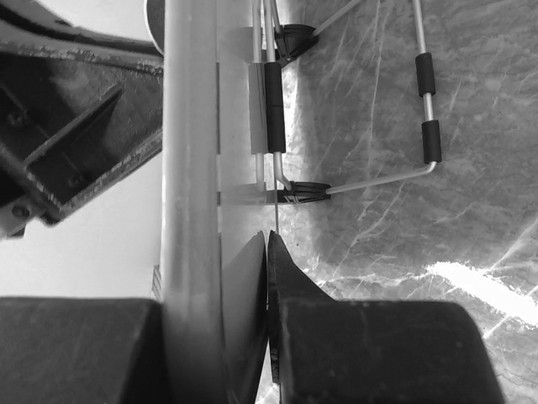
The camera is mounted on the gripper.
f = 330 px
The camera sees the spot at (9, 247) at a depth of 688mm.
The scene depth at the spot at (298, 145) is 338mm.
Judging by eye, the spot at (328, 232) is 301mm from the camera.
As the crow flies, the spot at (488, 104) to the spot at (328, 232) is 160mm.
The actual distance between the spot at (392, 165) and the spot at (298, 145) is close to 119mm.
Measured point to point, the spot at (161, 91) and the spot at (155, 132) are 15mm apart.
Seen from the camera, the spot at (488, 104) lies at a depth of 186mm.
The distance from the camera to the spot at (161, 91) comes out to 116mm.
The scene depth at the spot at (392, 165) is 242mm.
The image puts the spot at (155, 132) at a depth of 122mm.
